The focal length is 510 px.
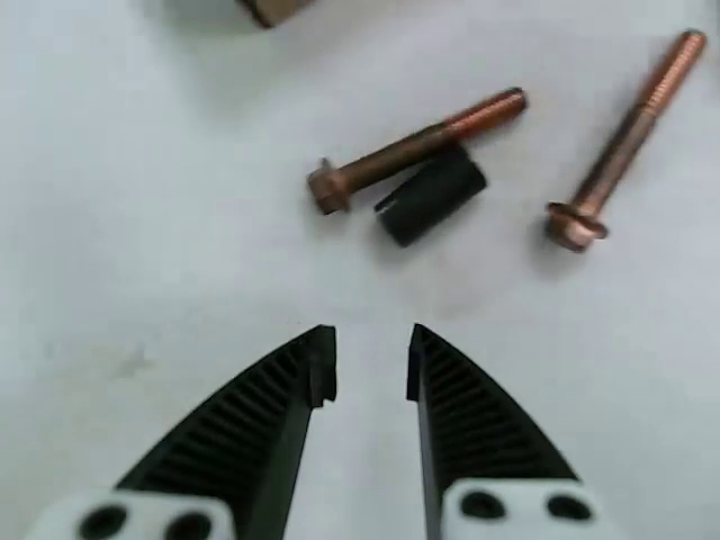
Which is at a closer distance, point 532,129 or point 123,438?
point 532,129

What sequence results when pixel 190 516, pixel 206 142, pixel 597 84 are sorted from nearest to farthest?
pixel 190 516
pixel 597 84
pixel 206 142

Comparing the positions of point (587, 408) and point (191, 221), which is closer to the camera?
point (587, 408)

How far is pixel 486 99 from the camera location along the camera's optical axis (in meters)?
0.18

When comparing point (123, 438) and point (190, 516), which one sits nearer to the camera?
point (190, 516)

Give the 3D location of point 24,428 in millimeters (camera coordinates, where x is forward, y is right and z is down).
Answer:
(210, -139, 66)

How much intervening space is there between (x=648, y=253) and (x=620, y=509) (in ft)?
0.28

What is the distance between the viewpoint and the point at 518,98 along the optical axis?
0.539 ft

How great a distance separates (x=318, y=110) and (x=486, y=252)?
0.261 feet

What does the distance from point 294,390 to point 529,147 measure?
11.8 cm

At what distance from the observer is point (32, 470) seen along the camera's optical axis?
21.0 cm

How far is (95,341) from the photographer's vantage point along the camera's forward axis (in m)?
0.20

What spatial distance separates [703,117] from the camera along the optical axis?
16.4cm

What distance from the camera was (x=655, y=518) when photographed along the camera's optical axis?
0.17m

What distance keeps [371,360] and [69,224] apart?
0.13 meters

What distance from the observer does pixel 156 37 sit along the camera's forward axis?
0.653ft

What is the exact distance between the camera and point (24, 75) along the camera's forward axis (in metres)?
0.21

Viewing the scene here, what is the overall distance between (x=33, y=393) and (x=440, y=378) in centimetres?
18.2

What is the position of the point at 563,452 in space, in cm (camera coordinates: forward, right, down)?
(17.3, 6.9, 6.2)

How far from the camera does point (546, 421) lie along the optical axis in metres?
0.17

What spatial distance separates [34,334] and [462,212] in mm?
178

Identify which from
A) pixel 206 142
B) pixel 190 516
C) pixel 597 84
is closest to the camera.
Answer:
pixel 190 516

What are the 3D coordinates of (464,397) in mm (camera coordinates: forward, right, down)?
(104, 21, 26)
